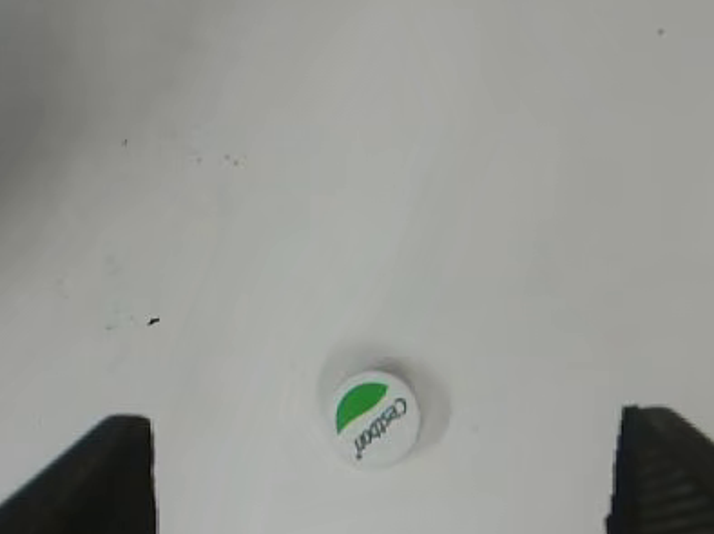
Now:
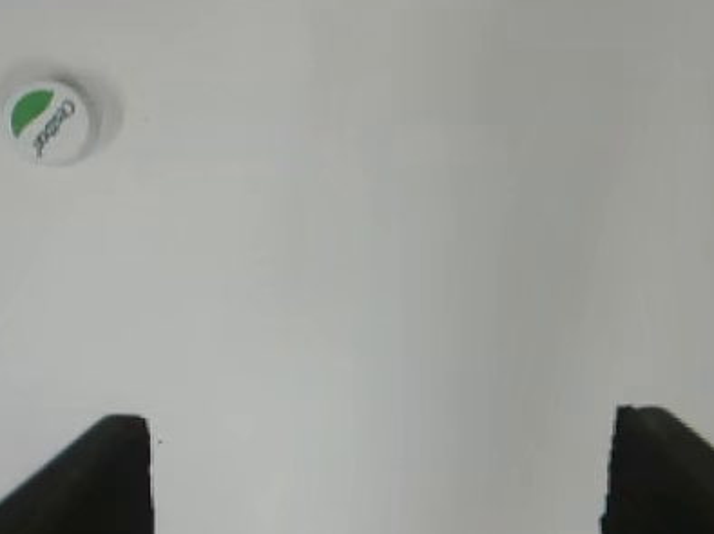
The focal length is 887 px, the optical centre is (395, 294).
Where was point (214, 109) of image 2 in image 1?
[552, 428]
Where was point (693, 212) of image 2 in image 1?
out of view
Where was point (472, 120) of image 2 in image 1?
out of view
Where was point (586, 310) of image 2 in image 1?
out of view
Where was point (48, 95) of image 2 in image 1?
[381, 391]
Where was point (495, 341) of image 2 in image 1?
out of view
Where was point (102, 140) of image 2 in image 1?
[421, 443]
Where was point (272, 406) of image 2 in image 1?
out of view
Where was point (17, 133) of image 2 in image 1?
[340, 428]
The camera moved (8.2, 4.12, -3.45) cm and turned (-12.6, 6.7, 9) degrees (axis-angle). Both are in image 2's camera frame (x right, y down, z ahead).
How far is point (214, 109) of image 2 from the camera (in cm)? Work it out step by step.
Same point in image 1: (552, 428)
Lens distortion: small
Without the rotation = (552, 428) rotated by (12.6, -6.7, -9) degrees = (449, 214)
Parallax in x = 449 − 214 = 235 px
Pixels from centre = 449 − 395 = 54 px
Depth = (focal length × move right − pixels from centre × move ahead) ÷ parallax = (887 × 8.2 − 54 × (-3.45)) ÷ 235 = (7273.4 − (-186.3)) ÷ 235 = 7459.7 ÷ 235 = 31.7 cm
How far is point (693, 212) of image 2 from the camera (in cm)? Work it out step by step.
Same point in image 1: out of view, so can't triangulate
Estimated depth ≈ 33.3 cm
